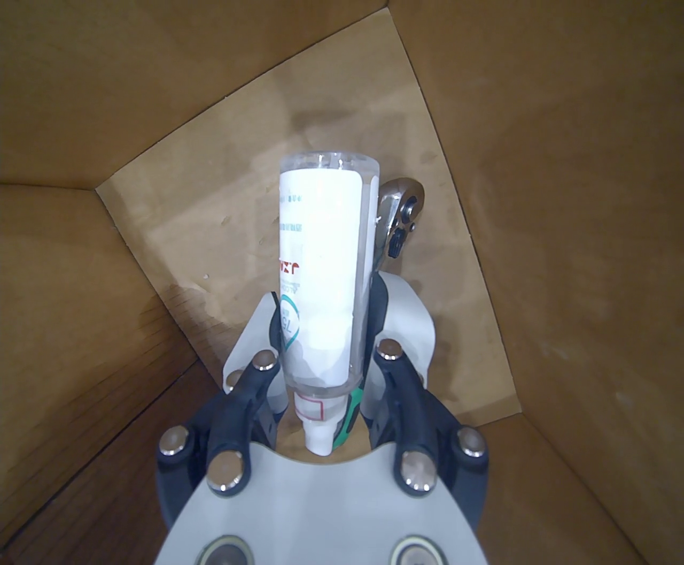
farther target (the ratchet wrench at <399, 213>, the cardboard box at <535, 159>):
the ratchet wrench
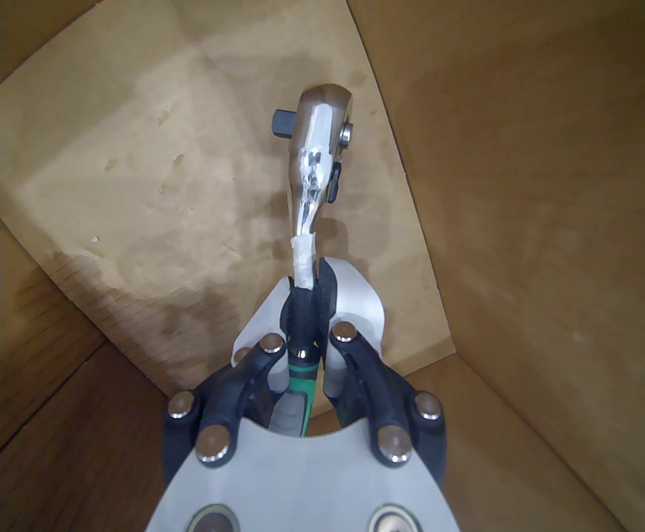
farther target (the chrome ratchet wrench at <315, 166>, the spot at <504, 405>):
the spot at <504, 405>
